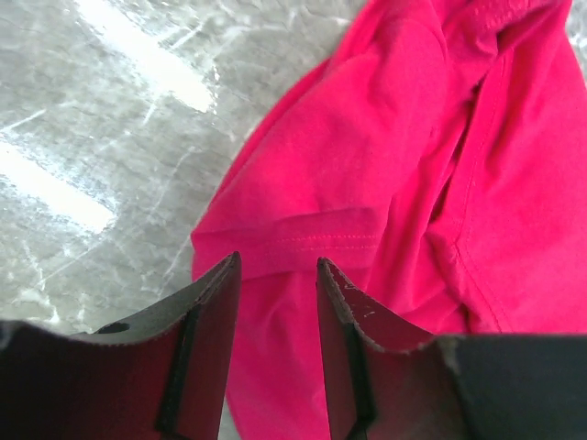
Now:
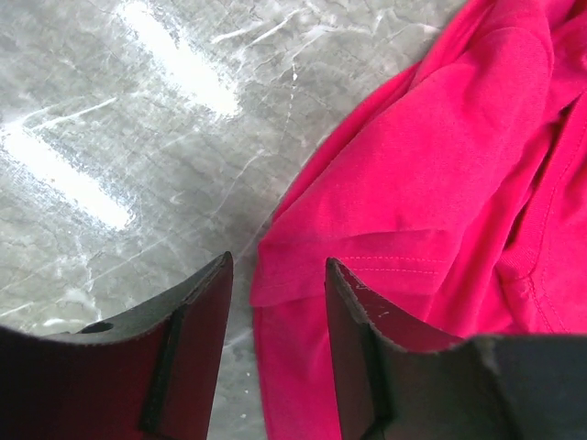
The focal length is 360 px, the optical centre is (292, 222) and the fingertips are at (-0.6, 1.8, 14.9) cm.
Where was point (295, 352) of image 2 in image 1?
[243, 330]
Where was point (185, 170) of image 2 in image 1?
[121, 172]
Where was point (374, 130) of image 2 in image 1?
[286, 121]
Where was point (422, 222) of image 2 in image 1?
[342, 202]
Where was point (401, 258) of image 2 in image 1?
[333, 236]
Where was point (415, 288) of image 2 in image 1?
[350, 262]
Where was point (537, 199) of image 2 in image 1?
[459, 172]
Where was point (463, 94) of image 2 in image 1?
[368, 83]
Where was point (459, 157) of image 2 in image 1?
[368, 140]
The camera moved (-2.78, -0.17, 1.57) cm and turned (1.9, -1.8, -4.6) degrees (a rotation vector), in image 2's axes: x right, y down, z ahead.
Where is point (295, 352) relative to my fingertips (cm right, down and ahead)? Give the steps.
Same point in image 1: (243, 330)
Lens distortion: small
Without the rotation = (243, 330) rotated by (-1.9, 1.8, 4.6) degrees = (245, 339)
Disparity in x = 245 - 295 = -50 px
Pixels from centre = 245 - 292 = -47 px
Depth = (focal length · move right - pixels from centre · move ahead) / disparity = (360 · (-2.78) - (-47) · 1.57) / (-50) = (-1000.8 - (-73.79)) / (-50) = -927.01 / (-50) = 18.5 cm
Right of the camera = (x - centre x) · depth / focal length = (295 - 292) · 18.5 / 360 = 0.2 cm
Down from the camera = (y - centre y) · depth / focal length = (352 - 222) · 18.5 / 360 = 6.7 cm
Offset = (right, down, depth) - fingertips = (0.2, 6.7, 18.5) - (-0.6, 1.8, 14.9) = (0.8, 4.9, 3.6) cm
Between the fingers? no
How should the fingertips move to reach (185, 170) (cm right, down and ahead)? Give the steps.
Same point in image 1: (121, 172)
Lens distortion: small
Without the rotation = (121, 172) rotated by (-1.9, 1.8, 4.6) degrees = (139, 172)
Disparity in x = 139 - 185 = -46 px
Pixels from centre = 139 - 292 = -153 px
Depth = (focal length · move right - pixels from centre · move ahead) / disparity = (360 · (-2.78) - (-153) · 1.57) / (-46) = (-1000.8 - (-240.21)) / (-46) = -760.59 / (-46) = 16.5 cm
Right of the camera = (x - centre x) · depth / focal length = (185 - 292) · 16.5 / 360 = -4.9 cm
Down from the camera = (y - centre y) · depth / focal length = (170 - 222) · 16.5 / 360 = -2.4 cm
Offset = (right, down, depth) - fingertips = (-4.9, -2.4, 16.5) - (-0.6, 1.8, 14.9) = (-4.3, -4.2, 1.6) cm
Between the fingers? no
